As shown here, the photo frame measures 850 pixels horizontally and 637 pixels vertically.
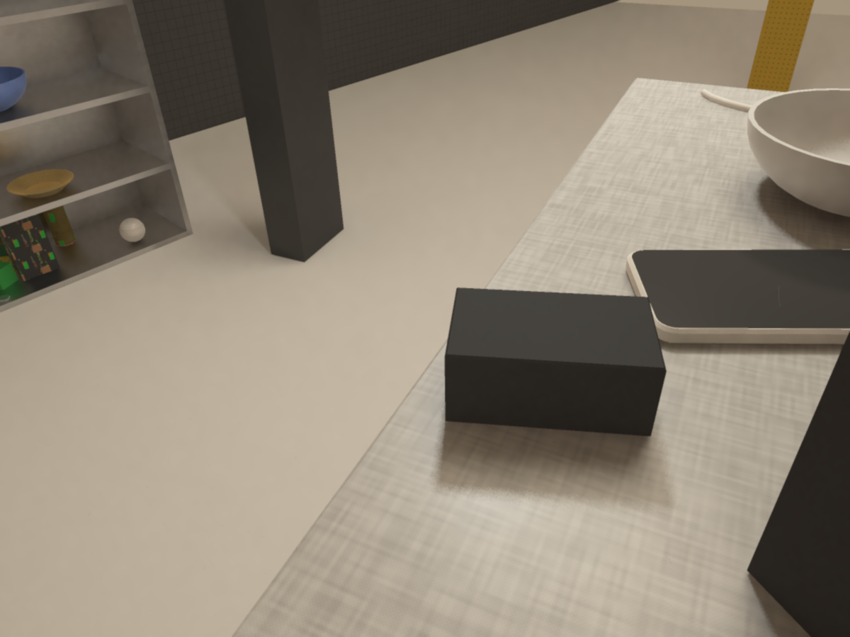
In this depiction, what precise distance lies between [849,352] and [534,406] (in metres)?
0.112

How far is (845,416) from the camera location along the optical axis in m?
0.153

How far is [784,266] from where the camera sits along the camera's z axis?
321 millimetres

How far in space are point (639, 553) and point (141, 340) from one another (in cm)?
151.9

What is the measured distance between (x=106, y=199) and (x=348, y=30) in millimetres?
1491

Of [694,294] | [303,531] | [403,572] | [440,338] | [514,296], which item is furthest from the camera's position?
[440,338]

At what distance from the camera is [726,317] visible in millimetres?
289

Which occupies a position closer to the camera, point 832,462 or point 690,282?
point 832,462

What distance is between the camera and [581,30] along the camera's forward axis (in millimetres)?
3834

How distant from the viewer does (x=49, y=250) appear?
1751mm

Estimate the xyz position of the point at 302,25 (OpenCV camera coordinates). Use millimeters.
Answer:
(-285, -686, 1559)

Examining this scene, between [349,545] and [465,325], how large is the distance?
0.088m

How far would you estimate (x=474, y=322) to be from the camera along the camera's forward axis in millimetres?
250

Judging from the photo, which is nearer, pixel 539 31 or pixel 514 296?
pixel 514 296

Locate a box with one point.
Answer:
(553, 361)

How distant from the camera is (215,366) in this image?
4.780 ft

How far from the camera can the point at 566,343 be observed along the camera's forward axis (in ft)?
0.780

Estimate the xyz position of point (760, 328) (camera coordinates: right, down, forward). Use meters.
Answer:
(0.142, 0.004, 0.282)
